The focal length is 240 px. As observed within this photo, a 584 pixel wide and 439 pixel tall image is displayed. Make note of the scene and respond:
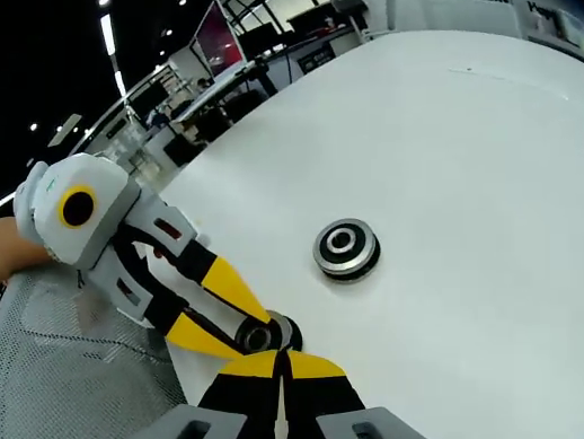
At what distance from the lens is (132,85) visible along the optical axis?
3.706m

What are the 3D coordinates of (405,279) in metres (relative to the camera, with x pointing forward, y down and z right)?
(0.132, 0.036, 0.070)

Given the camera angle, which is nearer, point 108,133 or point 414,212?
point 414,212

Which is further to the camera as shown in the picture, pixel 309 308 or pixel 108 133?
pixel 108 133

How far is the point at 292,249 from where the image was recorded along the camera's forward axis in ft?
0.634

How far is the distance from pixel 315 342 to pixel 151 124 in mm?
4042

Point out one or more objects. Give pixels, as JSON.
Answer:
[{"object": "black rubber ring", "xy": [293, 335]}]

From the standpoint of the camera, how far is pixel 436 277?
0.122 meters

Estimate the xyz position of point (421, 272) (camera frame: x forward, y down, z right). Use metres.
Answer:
(0.130, 0.032, 0.080)

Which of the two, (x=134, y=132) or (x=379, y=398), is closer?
(x=379, y=398)

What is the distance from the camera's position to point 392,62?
16.63 inches

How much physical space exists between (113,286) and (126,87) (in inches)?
222.27

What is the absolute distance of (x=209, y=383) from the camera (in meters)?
0.139

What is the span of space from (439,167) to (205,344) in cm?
22.1

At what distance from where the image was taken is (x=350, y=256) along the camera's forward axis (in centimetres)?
14.1

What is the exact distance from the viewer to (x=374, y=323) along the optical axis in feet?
0.404

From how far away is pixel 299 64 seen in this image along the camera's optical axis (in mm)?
1713
